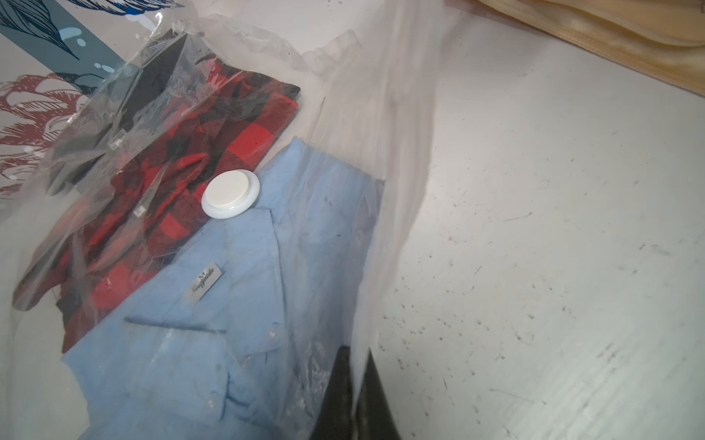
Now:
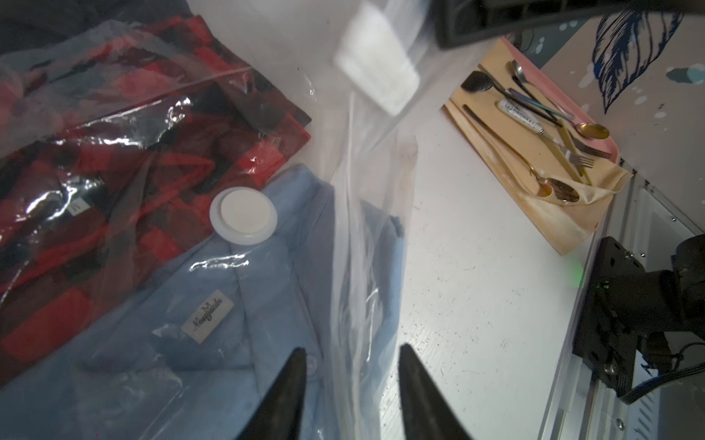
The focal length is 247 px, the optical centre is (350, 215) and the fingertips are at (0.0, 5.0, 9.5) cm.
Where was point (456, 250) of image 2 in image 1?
[488, 194]
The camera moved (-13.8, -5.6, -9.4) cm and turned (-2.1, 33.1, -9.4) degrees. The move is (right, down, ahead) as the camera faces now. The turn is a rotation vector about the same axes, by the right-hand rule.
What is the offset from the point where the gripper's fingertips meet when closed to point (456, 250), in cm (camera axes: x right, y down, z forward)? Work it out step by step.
In image 1: (488, 194)
Lens distortion: small
Without the rotation = (488, 194) rotated by (2.1, -33.1, 9.4) degrees = (336, 197)
Parallax in x = 336 - 456 = -120 px
Pixels from centre = 336 - 350 = -14 px
Depth = (focal length · move right - pixels from centre · move ahead) / parallax = (247 · (-13.8) - (-14) · (-9.4)) / (-120) = (-3408.6 - 131.6) / (-120) = -3540.2 / (-120) = 29.5 cm
Right of the camera ≈ 12.7 cm
Down from the camera ≈ 4.0 cm
Offset = (right, down, depth) - fingertips = (12.7, 4.0, 29.5) - (0.0, 5.0, 9.5) = (12.7, -1.0, 20.0) cm
If I closed now, would that point be between the fingertips? no
